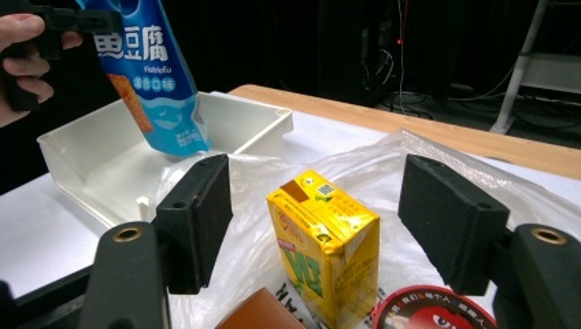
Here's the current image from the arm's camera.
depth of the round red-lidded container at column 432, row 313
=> 6 in
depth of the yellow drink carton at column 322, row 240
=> 6 in
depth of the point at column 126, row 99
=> 15 in
